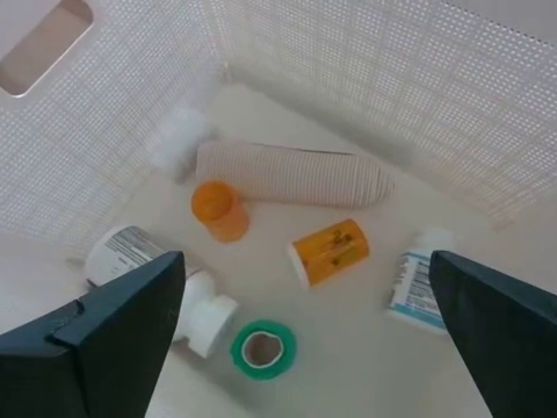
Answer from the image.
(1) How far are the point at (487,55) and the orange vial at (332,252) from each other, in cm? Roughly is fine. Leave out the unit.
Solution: 19
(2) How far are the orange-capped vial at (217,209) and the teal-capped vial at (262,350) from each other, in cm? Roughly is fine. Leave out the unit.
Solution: 13
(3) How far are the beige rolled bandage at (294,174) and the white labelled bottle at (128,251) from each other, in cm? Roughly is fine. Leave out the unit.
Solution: 17
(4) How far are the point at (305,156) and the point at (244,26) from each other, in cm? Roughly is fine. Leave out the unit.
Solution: 13
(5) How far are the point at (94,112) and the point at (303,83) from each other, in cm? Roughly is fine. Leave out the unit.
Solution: 19
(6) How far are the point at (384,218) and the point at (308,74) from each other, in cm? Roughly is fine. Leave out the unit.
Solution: 16
